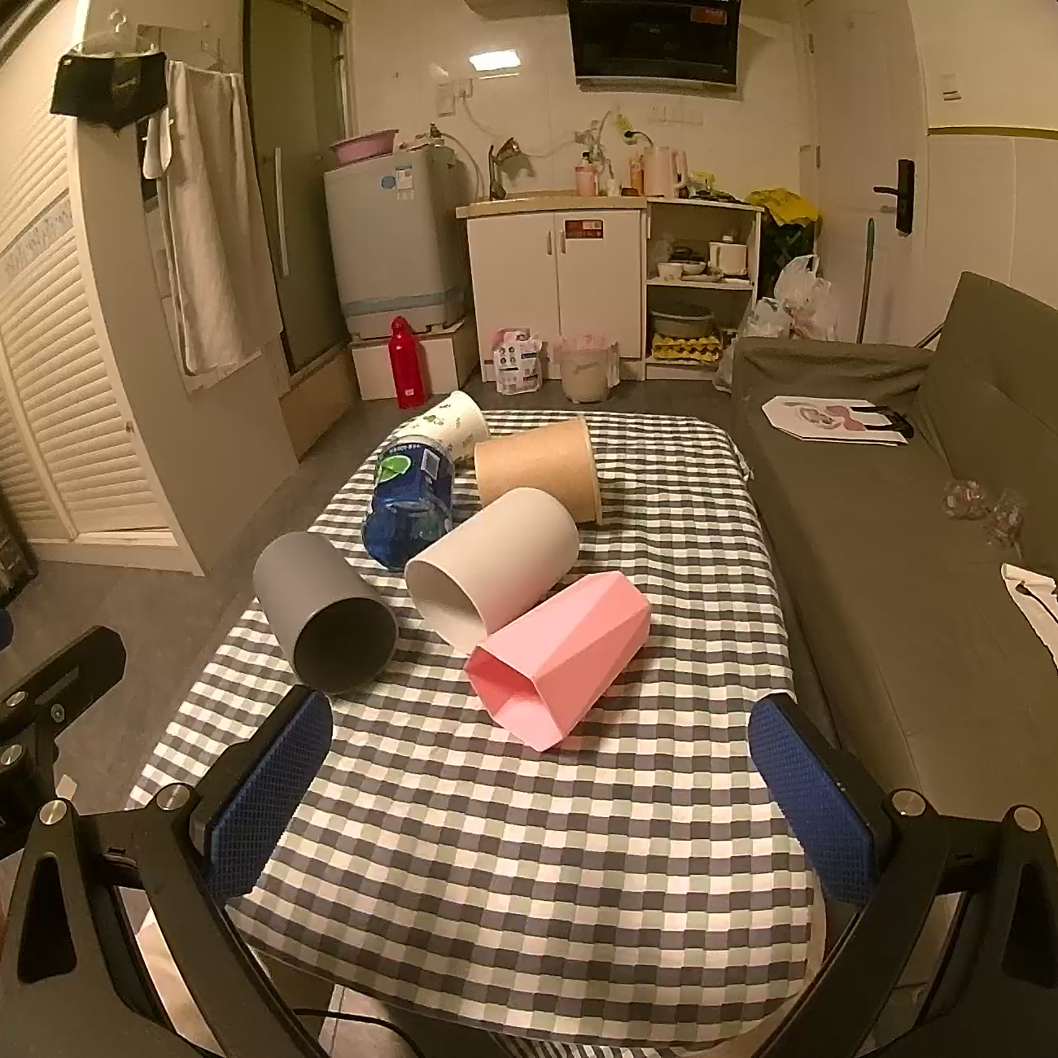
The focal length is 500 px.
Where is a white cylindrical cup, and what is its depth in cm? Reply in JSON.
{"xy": [477, 578], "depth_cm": 27.7}
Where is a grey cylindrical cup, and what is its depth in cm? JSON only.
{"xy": [337, 630], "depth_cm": 31.7}
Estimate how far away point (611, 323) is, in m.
1.903
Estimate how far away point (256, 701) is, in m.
0.280
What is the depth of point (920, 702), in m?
0.456
